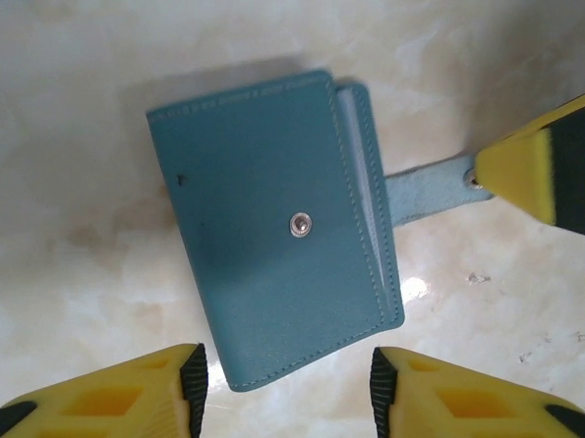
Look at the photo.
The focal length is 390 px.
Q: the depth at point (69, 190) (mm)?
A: 135 mm
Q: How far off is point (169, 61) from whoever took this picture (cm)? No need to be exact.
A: 14 cm
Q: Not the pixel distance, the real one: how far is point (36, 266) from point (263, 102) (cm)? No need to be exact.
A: 10 cm
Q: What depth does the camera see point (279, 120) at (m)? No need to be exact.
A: 0.13 m
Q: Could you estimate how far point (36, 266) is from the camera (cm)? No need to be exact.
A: 13 cm
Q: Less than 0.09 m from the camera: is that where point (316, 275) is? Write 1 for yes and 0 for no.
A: 0
